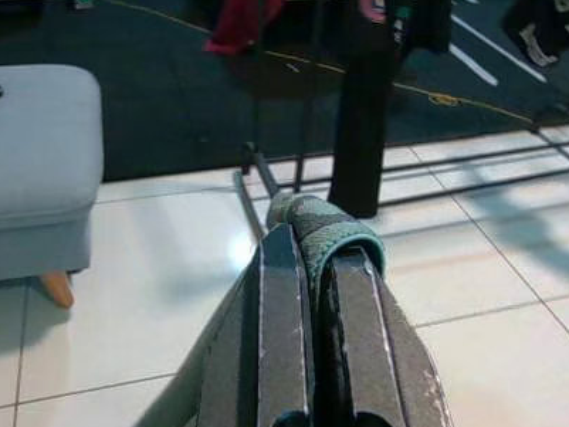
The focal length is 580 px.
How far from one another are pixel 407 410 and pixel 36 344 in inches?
45.67

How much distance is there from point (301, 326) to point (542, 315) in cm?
135.6

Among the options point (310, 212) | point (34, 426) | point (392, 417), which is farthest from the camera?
point (34, 426)

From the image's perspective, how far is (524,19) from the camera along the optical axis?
117.3 cm

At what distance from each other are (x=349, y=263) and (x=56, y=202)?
3.128 ft

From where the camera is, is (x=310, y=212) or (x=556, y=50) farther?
(x=556, y=50)

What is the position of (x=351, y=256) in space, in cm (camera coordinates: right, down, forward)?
(1.0, 0.6, 9.2)

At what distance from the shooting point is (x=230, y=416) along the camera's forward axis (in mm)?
71

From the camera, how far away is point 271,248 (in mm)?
94

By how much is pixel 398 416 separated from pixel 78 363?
1.114m

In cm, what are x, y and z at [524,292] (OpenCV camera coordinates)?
(53.8, 17.5, 133.8)

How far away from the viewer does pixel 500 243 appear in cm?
147.3

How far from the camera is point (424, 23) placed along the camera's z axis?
109.1 cm

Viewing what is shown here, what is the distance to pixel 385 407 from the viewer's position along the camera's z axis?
7.0 centimetres

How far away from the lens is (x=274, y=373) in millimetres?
73

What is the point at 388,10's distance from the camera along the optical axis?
99.2 cm

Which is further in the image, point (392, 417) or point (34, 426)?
point (34, 426)

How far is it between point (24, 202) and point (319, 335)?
96.4 cm

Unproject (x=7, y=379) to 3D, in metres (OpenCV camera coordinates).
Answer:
(-0.497, 0.296, 1.039)

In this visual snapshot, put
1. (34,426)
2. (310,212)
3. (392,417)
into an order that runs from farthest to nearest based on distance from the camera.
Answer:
(34,426)
(310,212)
(392,417)

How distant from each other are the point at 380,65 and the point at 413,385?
3.393ft

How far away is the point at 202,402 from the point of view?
73mm

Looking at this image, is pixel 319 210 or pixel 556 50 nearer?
pixel 319 210
